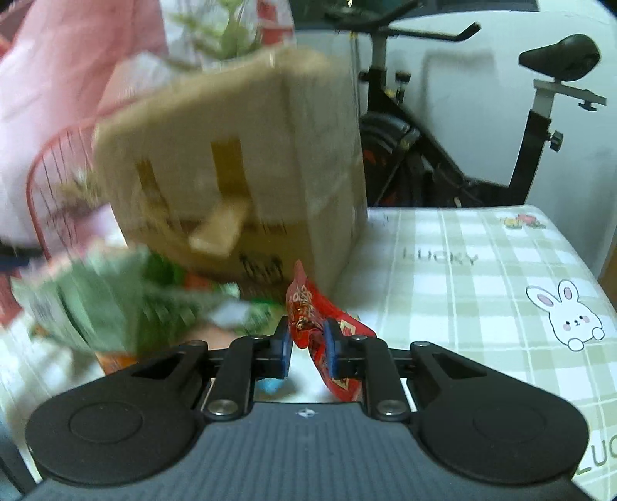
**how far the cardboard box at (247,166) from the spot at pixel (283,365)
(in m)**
0.162 meters

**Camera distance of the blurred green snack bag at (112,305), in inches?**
5.5 inches

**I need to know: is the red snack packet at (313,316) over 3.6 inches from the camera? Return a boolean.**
true

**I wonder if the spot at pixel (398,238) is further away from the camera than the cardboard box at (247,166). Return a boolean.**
true

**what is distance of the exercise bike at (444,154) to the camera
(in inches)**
31.4 inches

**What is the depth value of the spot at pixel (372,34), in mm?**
733 millimeters

